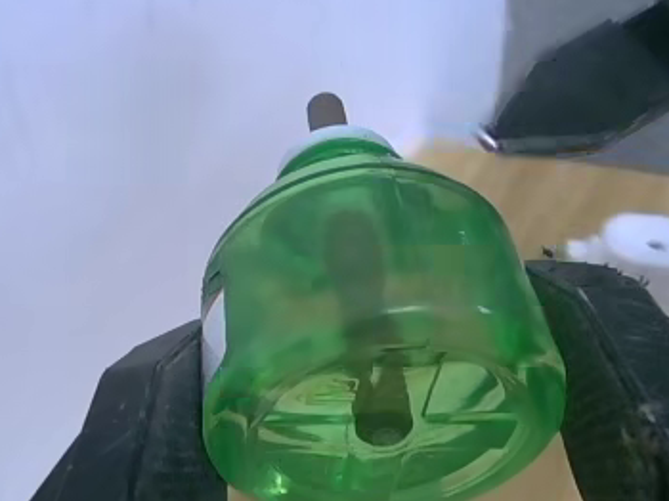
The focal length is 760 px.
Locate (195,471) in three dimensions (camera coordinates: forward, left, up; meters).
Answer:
(0.078, 0.015, -0.023)

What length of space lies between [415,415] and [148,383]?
29mm

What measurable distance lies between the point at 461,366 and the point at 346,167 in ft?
0.10

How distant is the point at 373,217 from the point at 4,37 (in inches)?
8.43

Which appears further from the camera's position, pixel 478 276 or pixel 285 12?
pixel 285 12

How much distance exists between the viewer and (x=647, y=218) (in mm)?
387

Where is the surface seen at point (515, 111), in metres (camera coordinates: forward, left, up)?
(0.177, -0.042, 0.032)

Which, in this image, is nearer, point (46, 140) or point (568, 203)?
point (46, 140)

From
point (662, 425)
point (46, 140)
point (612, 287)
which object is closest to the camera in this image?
point (662, 425)

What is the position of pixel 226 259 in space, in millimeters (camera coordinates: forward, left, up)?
(91, 13, -1)

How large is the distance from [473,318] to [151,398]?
0.111 feet

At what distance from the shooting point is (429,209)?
3.48 inches

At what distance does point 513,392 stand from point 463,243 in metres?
0.02

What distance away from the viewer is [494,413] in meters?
0.08

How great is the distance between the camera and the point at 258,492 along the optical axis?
0.09 meters

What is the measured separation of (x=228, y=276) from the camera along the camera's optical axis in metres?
0.09

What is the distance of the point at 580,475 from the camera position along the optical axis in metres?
0.09

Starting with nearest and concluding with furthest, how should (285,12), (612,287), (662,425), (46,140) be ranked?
(662,425), (612,287), (46,140), (285,12)

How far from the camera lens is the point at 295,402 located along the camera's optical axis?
78 mm

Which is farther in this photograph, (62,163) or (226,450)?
(62,163)

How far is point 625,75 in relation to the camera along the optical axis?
7.16 inches

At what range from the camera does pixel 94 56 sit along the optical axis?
0.961ft

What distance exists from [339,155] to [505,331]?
38 millimetres
